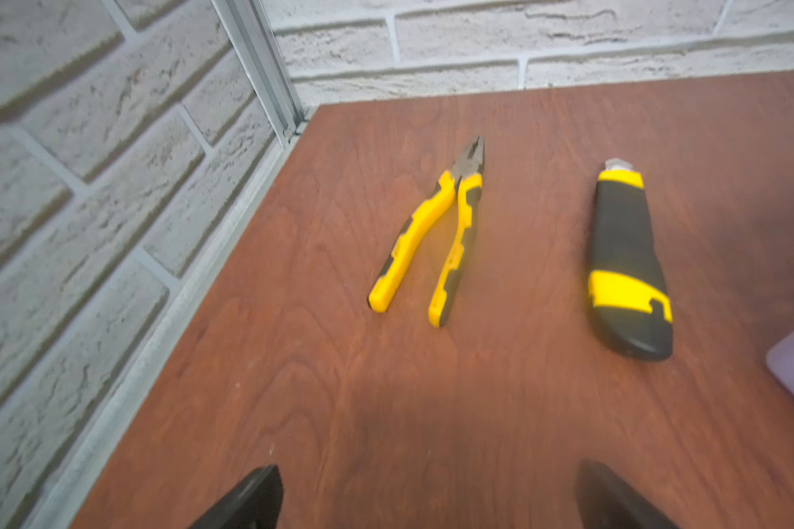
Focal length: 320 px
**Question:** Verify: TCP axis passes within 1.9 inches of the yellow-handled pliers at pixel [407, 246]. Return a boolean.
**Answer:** true

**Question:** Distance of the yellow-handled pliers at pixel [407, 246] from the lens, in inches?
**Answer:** 8.4 inches

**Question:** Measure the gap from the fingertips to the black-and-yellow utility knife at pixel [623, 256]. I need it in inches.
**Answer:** 6.2 inches

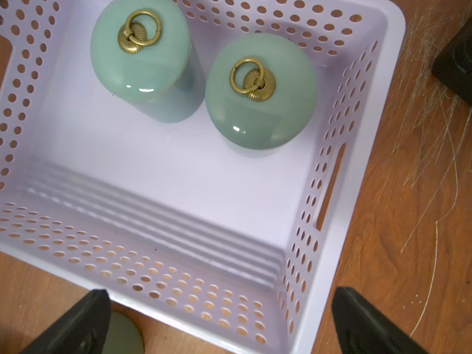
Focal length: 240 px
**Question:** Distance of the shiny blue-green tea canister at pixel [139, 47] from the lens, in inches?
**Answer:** 6.5 inches

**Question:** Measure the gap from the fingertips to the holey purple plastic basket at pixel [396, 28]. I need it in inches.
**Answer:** 7.7 inches

